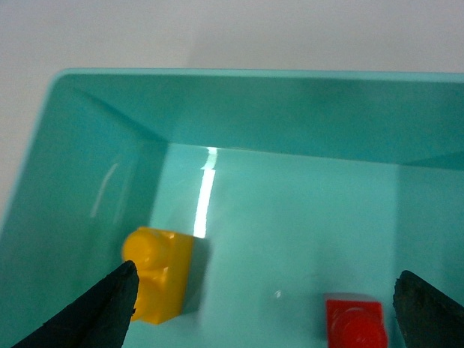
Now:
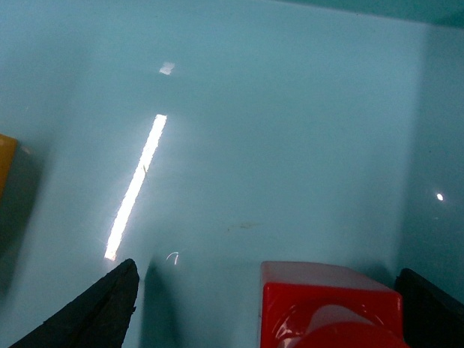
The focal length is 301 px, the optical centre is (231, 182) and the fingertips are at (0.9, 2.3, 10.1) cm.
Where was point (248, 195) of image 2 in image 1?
[313, 258]
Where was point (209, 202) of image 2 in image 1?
[293, 263]
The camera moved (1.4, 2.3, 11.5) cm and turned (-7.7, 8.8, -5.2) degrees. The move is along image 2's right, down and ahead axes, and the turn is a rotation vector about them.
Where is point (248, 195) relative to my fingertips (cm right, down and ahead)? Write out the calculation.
Same point in image 1: (313, 258)
Lens distortion: small
Without the rotation = (313, 258) rotated by (7.7, -8.8, 5.2) degrees = (259, 219)
Parallax in y = 219 - 195 = 24 px
Pixels from centre = 219 - 182 = 37 px
Depth = (focal length · move down - pixels from centre · move ahead) / parallax = (301 · 2.3 - 37 · 11.5) / 24 = (692.3 - 425.5) / 24 = 266.8 / 24 = 11.1 cm
Right of the camera = (x - centre x) · depth / focal length = (248 - 231) · 11.1 / 301 = 0.6 cm
Down from the camera = (y - centre y) · depth / focal length = (195 - 182) · 11.1 / 301 = 0.5 cm
From the fingertips = (right, down, depth) - fingertips = (0.6, 0.5, 11.1) - (0.9, 2.3, 10.1) = (-0.3, -1.8, 1.0) cm
Between the fingers? no
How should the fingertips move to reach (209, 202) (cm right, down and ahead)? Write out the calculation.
Same point in image 1: (293, 263)
Lens distortion: small
Without the rotation = (293, 263) rotated by (7.7, -8.8, 5.2) degrees = (239, 223)
Parallax in x = 239 - 209 = 30 px
Pixels from centre = 239 - 231 = 8 px
Depth = (focal length · move right - pixels from centre · move ahead) / parallax = (301 · 1.4 - 8 · 11.5) / 30 = (421.4 - 92) / 30 = 329.4 / 30 = 11.0 cm
Right of the camera = (x - centre x) · depth / focal length = (209 - 231) · 11.0 / 301 = -0.8 cm
Down from the camera = (y - centre y) · depth / focal length = (202 - 182) · 11.0 / 301 = 0.7 cm
From the fingertips = (right, down, depth) - fingertips = (-0.8, 0.7, 11.0) - (0.9, 2.3, 10.1) = (-1.7, -1.6, 0.9) cm
Between the fingers? no
